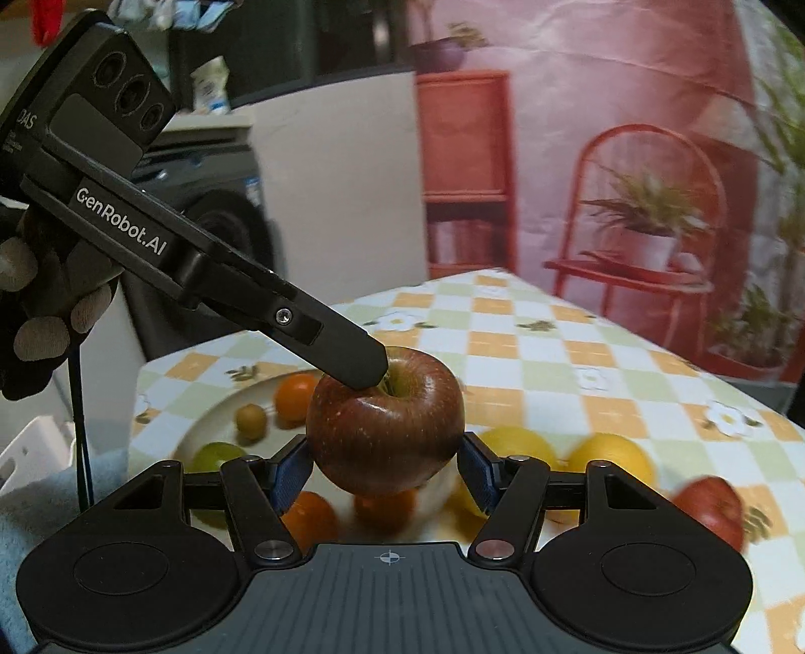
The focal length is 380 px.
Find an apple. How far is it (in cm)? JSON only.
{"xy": [378, 441], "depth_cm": 11.7}
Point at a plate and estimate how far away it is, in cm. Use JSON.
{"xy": [216, 425], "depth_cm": 27.3}
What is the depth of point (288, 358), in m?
0.394
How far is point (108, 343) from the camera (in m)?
0.761
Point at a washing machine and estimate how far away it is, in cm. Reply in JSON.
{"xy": [205, 173], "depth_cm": 92.4}
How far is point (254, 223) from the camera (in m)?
1.116
